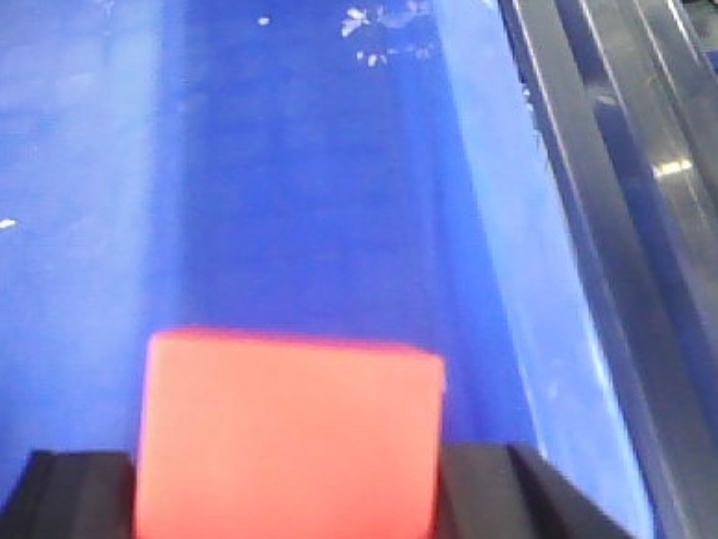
[request] Tell me how far into the scene the red block near (x=289, y=488) sits, measured from the camera. [centimetres] No need to be exact.
[reply] Approximately 11 cm
[request] Find which of pixel (x=332, y=162) and pixel (x=317, y=12) lies farther from the camera.
[reply] Pixel (x=317, y=12)
[request] is pixel (x=587, y=463) nearer to camera compared to pixel (x=622, y=536)
[reply] No
[request] What's the depth to pixel (x=580, y=104), in centimetres? No need to be exact.
[reply] Approximately 52 cm
[request] Estimate the distance from the camera to pixel (x=620, y=451). [centimetres] No need to be exact.
[reply] Approximately 18 cm
[request] From where this photo was taken, how far away is pixel (x=476, y=56), in centimetres? No need to be exact.
[reply] Approximately 25 cm
[request] Estimate the distance that separates the red block near (x=289, y=488) and pixel (x=587, y=463). [centimetres] No need to be exact.
[reply] Approximately 9 cm
